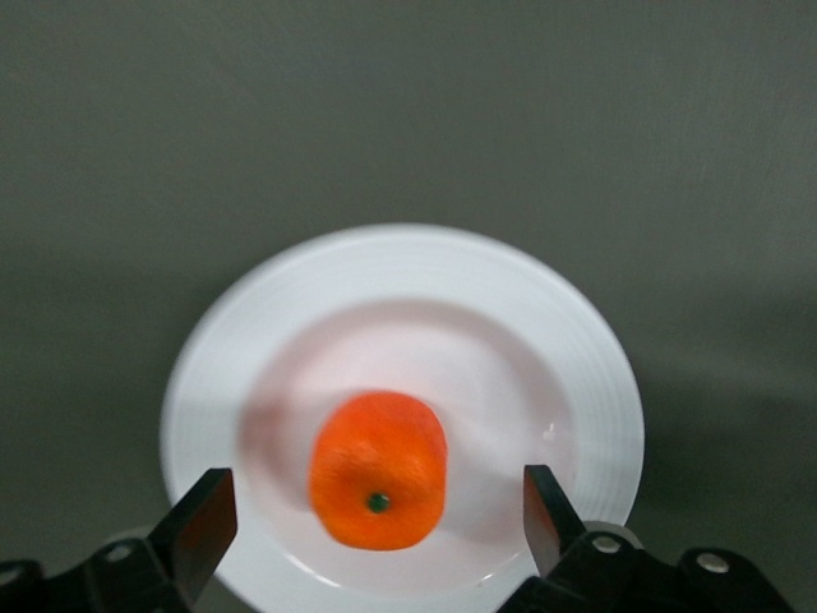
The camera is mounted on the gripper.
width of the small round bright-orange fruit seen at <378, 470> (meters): 0.057
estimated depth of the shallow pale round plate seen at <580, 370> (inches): 9.3
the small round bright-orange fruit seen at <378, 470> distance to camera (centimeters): 20.0
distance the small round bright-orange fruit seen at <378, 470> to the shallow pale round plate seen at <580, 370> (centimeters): 10.7
